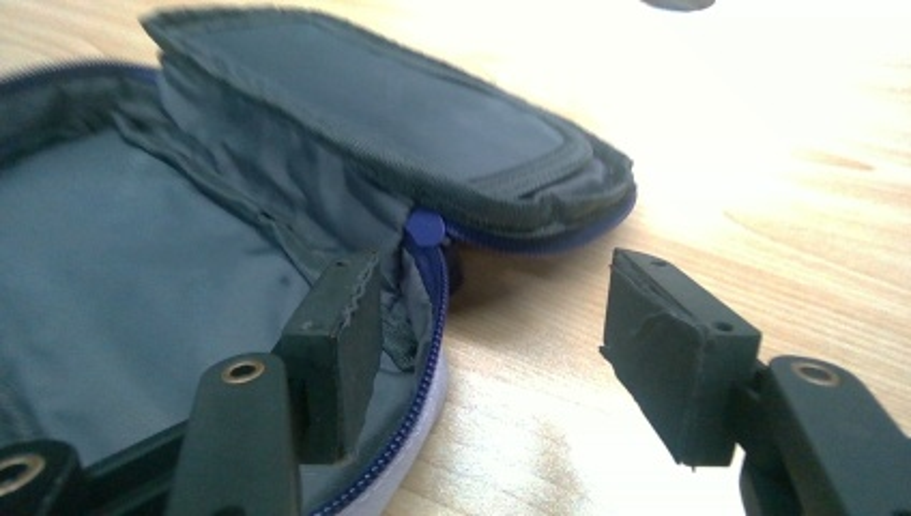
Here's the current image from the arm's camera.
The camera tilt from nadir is 36 degrees.
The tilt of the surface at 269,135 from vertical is 31 degrees.
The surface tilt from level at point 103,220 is 1 degree.
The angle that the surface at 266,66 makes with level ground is 21 degrees.
